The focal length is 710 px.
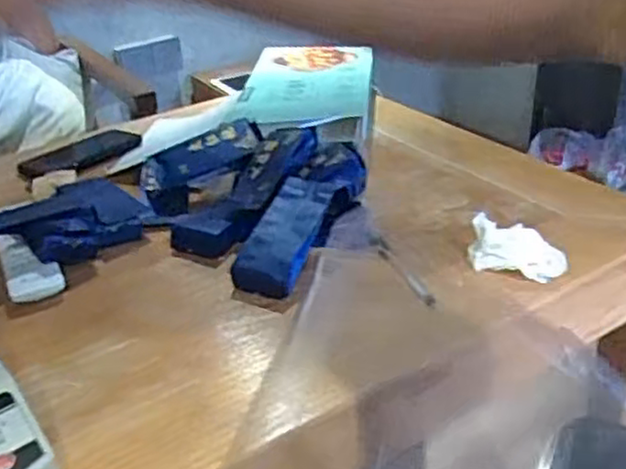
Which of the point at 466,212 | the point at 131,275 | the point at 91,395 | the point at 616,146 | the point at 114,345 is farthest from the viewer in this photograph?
the point at 616,146

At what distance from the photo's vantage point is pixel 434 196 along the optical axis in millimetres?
840

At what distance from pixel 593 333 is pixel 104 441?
49.0cm

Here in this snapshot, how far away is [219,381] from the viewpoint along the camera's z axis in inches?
22.24

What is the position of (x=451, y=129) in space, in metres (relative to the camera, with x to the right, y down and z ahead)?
(0.195, -0.148, 1.009)

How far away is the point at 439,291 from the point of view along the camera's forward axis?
2.174 feet

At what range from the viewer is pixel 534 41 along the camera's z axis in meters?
0.31

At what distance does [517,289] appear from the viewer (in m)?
0.67

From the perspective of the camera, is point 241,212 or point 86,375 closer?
point 86,375

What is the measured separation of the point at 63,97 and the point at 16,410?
3.903 feet

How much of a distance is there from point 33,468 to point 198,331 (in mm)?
200

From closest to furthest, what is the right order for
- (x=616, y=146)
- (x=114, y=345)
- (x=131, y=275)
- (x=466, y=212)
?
(x=114, y=345)
(x=131, y=275)
(x=466, y=212)
(x=616, y=146)

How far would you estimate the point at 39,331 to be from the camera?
0.62 m

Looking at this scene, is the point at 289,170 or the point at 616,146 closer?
the point at 289,170

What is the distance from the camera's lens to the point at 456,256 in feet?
2.36

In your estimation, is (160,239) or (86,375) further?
(160,239)

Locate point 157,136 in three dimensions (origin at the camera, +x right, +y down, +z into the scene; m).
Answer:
(-0.237, -0.148, 1.070)

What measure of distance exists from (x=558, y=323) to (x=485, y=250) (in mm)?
96

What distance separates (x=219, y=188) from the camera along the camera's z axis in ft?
2.74

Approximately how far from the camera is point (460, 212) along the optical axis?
804 millimetres

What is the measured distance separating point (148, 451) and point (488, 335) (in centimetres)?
32.1

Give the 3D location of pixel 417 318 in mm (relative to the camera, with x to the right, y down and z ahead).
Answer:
(94, 75, 642)

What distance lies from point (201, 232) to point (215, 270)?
0.05 metres
